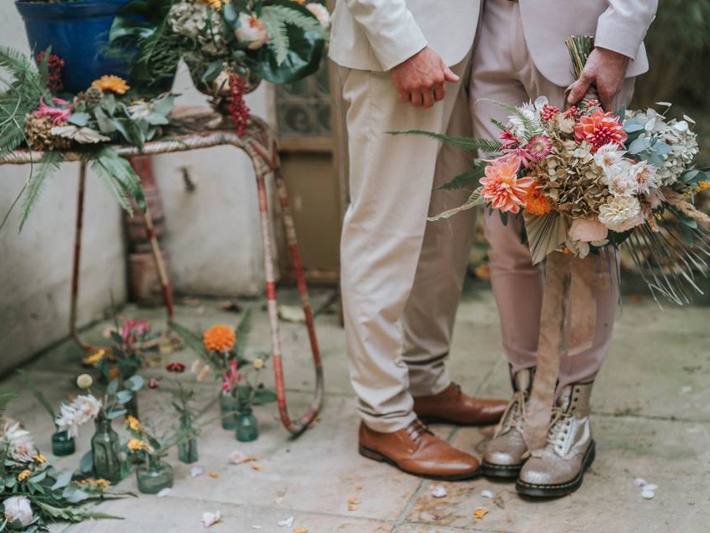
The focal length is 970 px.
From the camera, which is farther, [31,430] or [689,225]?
[31,430]

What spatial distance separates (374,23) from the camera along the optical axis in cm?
220

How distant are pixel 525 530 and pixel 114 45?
1597mm

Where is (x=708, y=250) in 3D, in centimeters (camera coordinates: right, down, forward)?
(84, -4, 227)

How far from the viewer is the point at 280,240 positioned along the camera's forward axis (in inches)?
160

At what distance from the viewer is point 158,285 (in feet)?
12.9

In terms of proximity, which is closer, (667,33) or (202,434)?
(202,434)

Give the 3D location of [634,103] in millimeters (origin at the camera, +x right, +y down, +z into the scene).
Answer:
(1470, -856, 5064)

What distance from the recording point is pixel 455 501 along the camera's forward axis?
2389mm

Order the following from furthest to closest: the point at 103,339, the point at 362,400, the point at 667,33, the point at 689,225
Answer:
1. the point at 667,33
2. the point at 103,339
3. the point at 362,400
4. the point at 689,225

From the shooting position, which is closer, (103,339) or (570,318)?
(570,318)

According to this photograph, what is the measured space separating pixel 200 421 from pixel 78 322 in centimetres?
99

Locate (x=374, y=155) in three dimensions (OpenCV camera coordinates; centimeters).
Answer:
(5, -27, 238)

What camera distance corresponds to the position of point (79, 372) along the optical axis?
327cm

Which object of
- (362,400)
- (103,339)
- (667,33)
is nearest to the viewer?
(362,400)

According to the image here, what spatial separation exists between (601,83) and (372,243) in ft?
2.25

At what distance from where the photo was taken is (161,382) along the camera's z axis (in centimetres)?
319

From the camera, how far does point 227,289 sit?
3.98 meters

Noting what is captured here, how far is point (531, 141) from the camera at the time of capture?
2.12 meters

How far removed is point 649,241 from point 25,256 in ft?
6.86

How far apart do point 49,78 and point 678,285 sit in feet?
5.43

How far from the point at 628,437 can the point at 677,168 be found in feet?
2.94

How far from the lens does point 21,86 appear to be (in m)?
2.44
